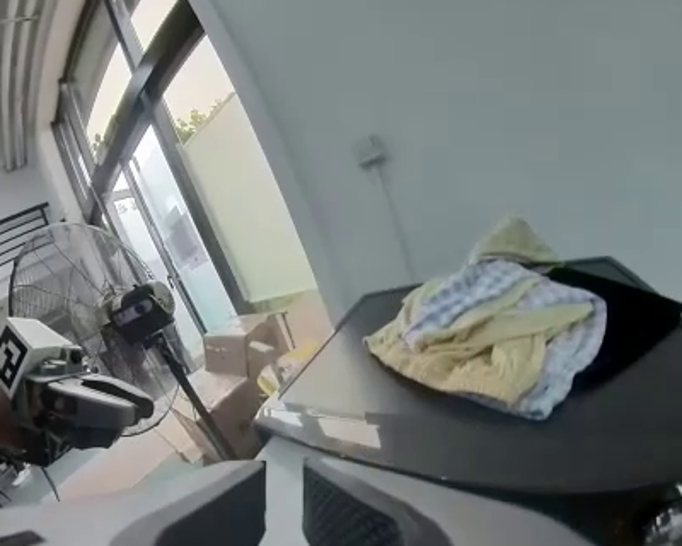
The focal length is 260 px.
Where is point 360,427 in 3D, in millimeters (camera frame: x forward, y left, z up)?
(256, -28, -169)

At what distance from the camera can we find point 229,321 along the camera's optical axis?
1.66 meters

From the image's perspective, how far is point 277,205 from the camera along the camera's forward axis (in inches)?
58.40

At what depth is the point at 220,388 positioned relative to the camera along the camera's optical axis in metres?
1.22

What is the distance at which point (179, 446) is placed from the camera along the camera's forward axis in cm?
134.9

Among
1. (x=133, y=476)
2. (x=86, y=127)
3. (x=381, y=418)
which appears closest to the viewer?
(x=381, y=418)

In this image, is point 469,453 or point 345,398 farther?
point 345,398

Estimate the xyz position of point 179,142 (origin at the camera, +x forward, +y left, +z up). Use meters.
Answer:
(1.659, 1.125, 1.039)

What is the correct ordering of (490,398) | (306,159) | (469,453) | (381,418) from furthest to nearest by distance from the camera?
(306,159) → (381,418) → (490,398) → (469,453)

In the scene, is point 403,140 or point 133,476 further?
point 133,476

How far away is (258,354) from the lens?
51.04 inches

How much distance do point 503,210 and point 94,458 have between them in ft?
11.46

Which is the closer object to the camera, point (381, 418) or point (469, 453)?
point (469, 453)

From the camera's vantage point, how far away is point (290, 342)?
4.930 feet

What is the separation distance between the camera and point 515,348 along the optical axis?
266mm

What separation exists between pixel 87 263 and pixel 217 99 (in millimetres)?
3341

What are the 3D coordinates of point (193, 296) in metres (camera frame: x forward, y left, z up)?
(2.206, 1.398, -0.174)

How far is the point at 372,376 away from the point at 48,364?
411 millimetres

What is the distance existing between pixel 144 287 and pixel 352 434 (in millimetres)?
763

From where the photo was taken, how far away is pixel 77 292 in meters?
2.86

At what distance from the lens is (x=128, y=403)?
17.4cm

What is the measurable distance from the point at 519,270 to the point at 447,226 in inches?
19.16

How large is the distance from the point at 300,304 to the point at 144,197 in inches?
75.64
